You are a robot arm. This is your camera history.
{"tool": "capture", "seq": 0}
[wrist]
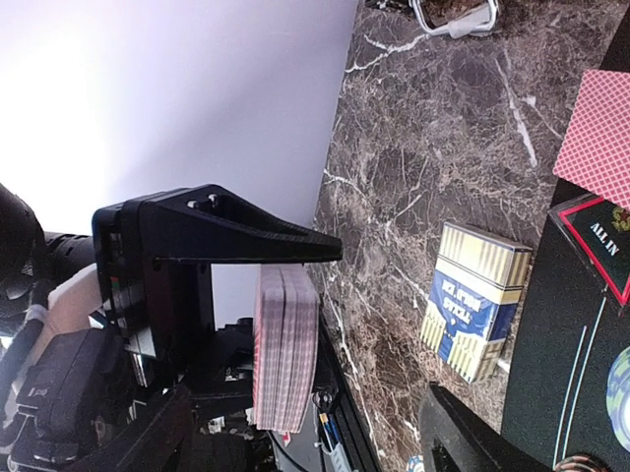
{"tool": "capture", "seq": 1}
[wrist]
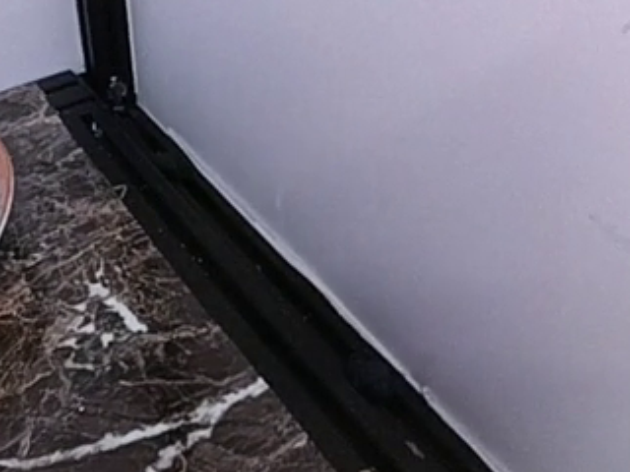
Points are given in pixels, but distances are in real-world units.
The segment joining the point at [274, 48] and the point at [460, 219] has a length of 12.3 cm.
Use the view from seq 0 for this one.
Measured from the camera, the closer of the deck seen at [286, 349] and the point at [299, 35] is the deck seen at [286, 349].
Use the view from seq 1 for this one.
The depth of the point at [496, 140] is 21.8 cm.
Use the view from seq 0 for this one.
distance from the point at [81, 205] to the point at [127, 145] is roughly 14.3 cm
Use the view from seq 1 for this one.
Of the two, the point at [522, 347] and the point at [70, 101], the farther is the point at [70, 101].
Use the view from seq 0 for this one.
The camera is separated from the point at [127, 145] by 48.1 cm.
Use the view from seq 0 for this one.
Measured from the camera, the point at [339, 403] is 41.5 cm away.
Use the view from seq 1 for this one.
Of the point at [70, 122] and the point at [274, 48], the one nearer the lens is the point at [274, 48].
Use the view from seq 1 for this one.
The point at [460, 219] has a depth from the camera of 24.6 cm.
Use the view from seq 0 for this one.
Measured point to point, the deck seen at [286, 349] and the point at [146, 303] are 6.1 cm apart.
